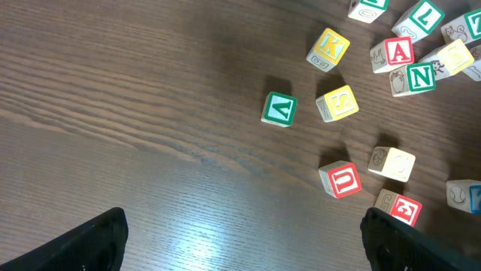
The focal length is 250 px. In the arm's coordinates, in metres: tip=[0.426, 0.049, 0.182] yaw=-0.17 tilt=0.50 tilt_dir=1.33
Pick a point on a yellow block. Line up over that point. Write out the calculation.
Yellow block: at (331, 46)
Spot straight below the gripper: (235, 172)
Gap right in the picture ≈ 0.101 m
Gap up in the picture ≈ 0.138 m
Picture right, in the arm's axes = (cos(yaw), sin(yaw)) = (cos(-0.17), sin(-0.17)) = (0.986, -0.169)
Picture up, in the arm's axes = (-sin(yaw), cos(yaw)) = (0.169, 0.986)
Move = gap right × picture right + gap up × picture up = 0.101 × (0.986, -0.169) + 0.138 × (0.169, 0.986) = (0.123, 0.119) m
Target = tip + move = (0.426, 0.049) + (0.123, 0.119) = (0.549, 0.168) m
Length of the move = √(0.123² + 0.119²) = 0.171 m
Lined up already (within 0.02 m)? 0.171 ≥ 0.02, so no
